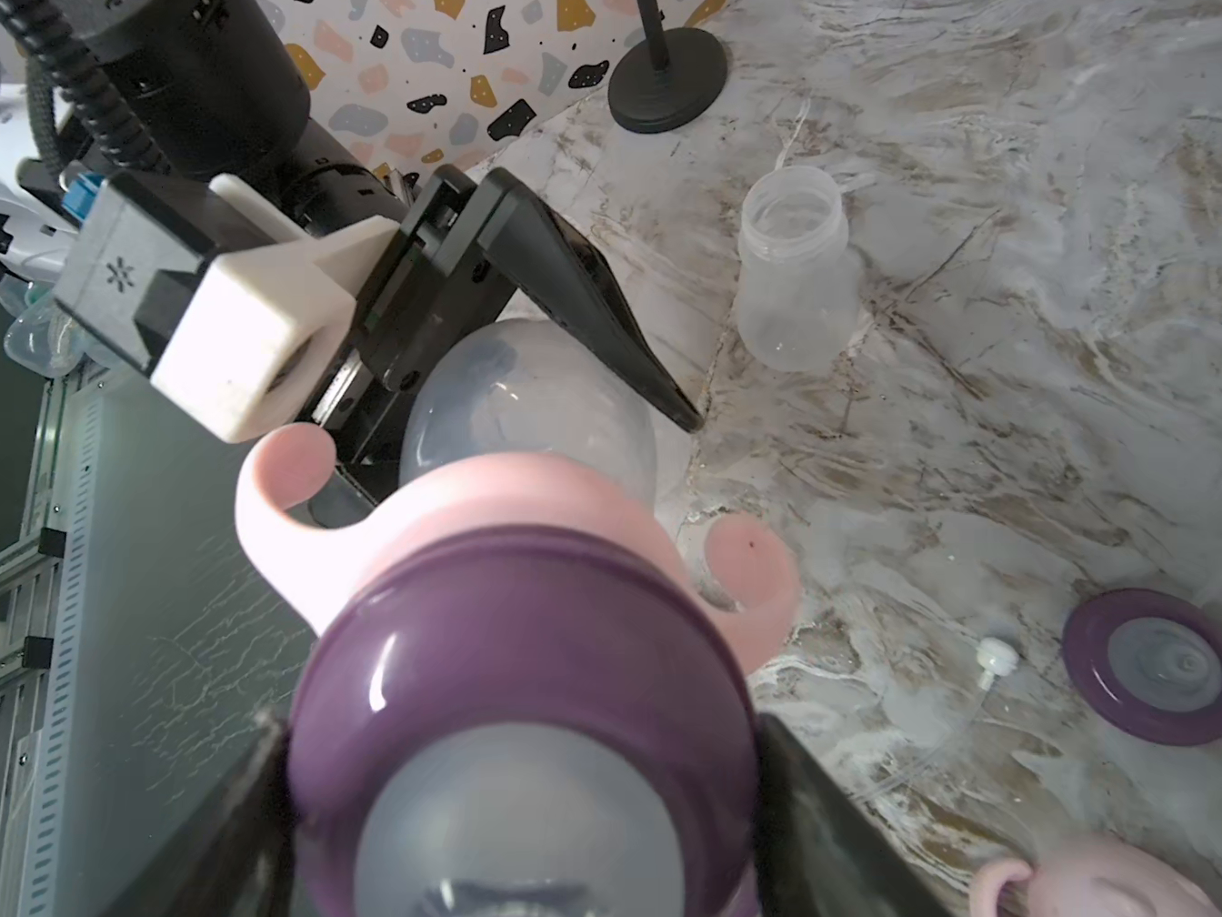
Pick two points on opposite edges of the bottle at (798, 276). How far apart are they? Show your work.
Physical size ≈ 13.7 cm
Edges: (793, 372), (804, 166)
Size in pixels = √((804 − 793)² + (372 − 166)²) = 206 px
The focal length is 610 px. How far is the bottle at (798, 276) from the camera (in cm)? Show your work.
Distance = focal length × physical size / size in pixels = 610 × 13.7 / 206 = 40.6 cm
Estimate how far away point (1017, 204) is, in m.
0.429
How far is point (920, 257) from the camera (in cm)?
44.2
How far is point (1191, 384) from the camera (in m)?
0.353
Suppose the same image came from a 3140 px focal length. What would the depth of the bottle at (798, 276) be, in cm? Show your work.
Distance = focal length × physical size / size in pixels = 3140 × 13.7 / 206 = 208.8 cm
